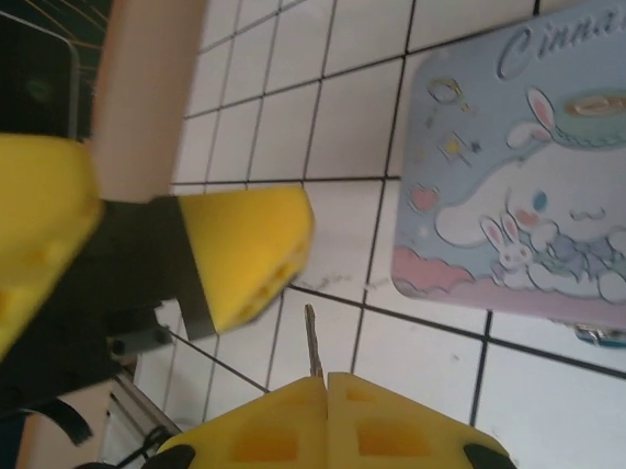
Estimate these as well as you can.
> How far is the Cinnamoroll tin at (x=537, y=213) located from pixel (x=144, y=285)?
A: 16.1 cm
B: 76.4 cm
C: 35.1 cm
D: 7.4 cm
A
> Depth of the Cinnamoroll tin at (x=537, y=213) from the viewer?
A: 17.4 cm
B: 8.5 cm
A
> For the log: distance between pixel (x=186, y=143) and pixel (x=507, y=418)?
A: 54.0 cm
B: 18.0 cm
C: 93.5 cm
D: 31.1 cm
A
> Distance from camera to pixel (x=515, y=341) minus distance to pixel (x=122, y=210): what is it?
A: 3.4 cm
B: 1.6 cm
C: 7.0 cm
C
